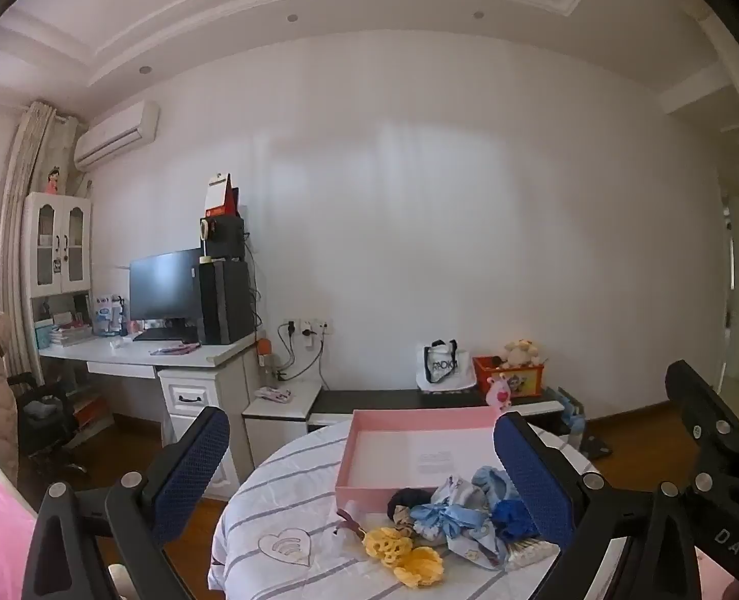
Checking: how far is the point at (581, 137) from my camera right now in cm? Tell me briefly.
The camera is 156 cm from the point at (581, 137).
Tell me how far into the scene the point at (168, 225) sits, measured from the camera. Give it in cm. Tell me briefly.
It's roughly 177 cm from the lens.
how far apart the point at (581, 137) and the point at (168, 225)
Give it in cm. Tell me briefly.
Roughly 276 cm in a straight line.
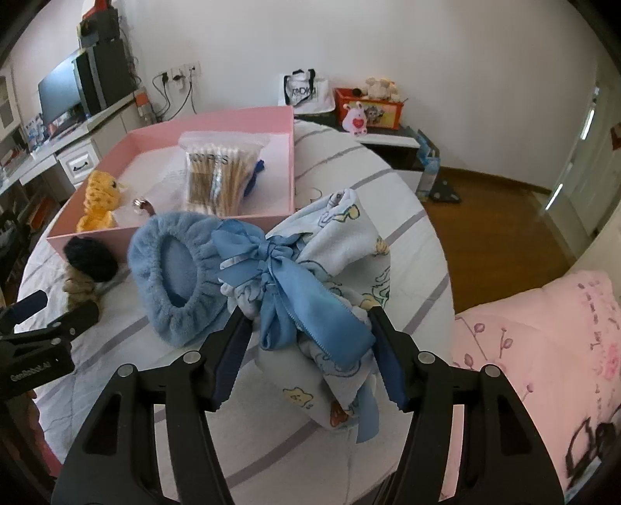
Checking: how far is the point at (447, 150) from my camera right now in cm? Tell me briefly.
The camera is 146 cm from the point at (447, 150).
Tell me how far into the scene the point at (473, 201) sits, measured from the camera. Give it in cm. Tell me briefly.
It's roughly 148 cm from the lens.
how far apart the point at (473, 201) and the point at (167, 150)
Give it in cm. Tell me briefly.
Roughly 190 cm in a straight line.
